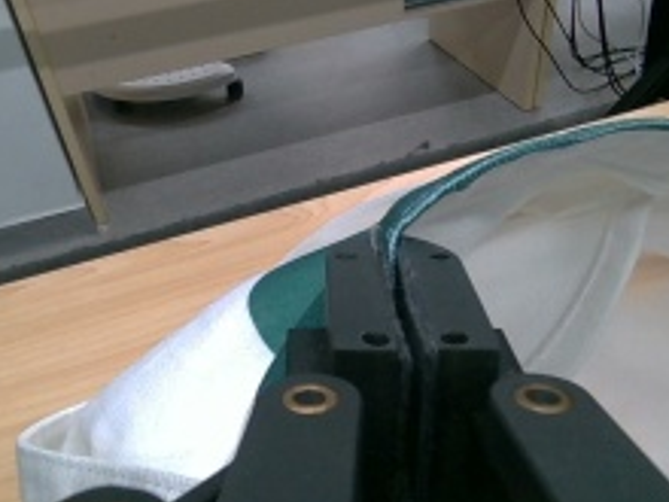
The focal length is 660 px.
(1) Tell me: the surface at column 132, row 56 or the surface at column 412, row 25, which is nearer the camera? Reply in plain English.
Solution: The surface at column 132, row 56, I think.
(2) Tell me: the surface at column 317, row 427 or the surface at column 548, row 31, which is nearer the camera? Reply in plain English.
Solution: The surface at column 317, row 427, I think.
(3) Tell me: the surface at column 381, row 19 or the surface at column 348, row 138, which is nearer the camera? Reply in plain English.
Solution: The surface at column 381, row 19, I think.
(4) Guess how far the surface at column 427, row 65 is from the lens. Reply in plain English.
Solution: About 6.7 feet from the camera.
